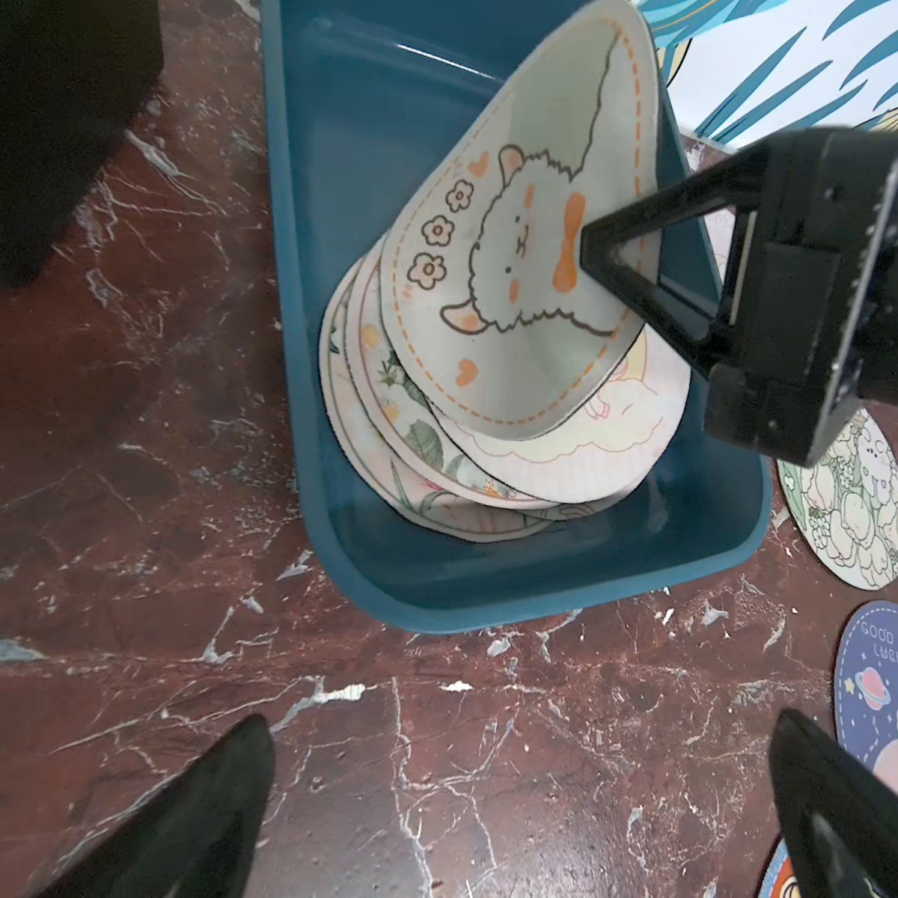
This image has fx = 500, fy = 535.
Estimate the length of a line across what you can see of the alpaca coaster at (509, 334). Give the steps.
Real size ≈ 15.1 cm
Edge pixels: (424, 393), (657, 106)
Size in the image = √((657 − 424)² + (393 − 106)²) = 370 px
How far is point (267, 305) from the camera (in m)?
0.252
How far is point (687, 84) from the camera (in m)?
0.474
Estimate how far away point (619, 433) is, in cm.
30.0
